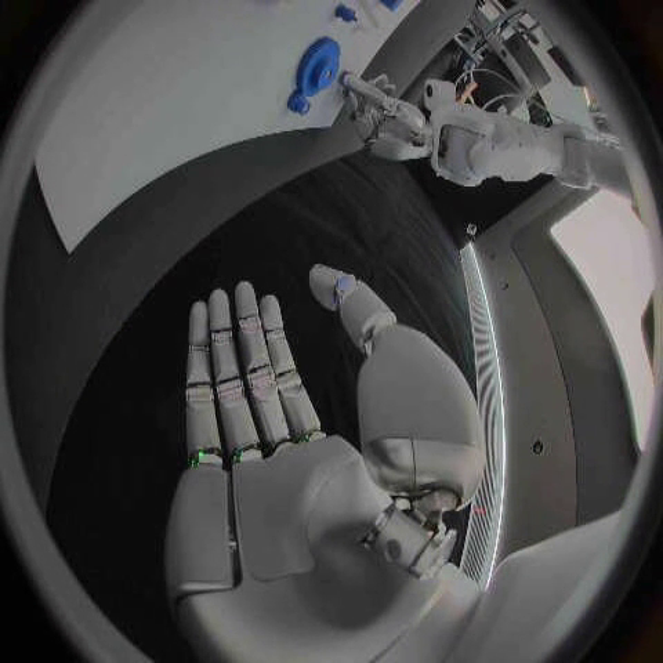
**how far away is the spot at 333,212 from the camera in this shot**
about 0.9m

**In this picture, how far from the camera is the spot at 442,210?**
about 2.2m

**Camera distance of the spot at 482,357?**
about 1.5m

